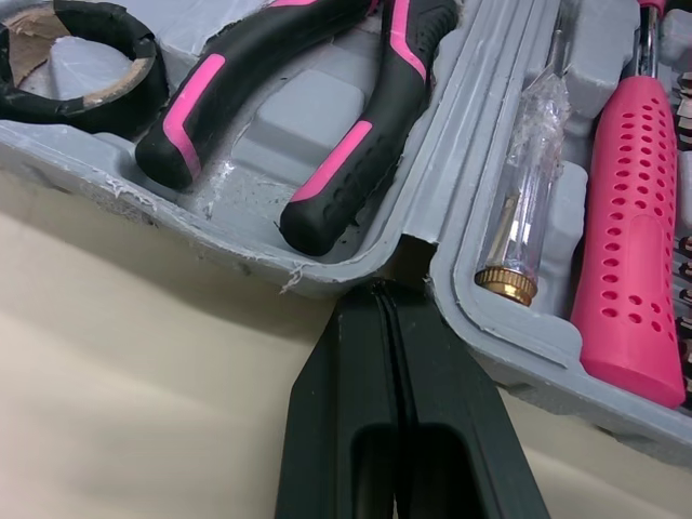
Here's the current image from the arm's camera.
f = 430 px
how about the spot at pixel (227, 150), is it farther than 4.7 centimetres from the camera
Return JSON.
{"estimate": true}
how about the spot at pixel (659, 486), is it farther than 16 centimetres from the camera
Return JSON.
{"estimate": false}
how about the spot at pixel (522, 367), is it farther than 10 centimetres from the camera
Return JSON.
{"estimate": false}
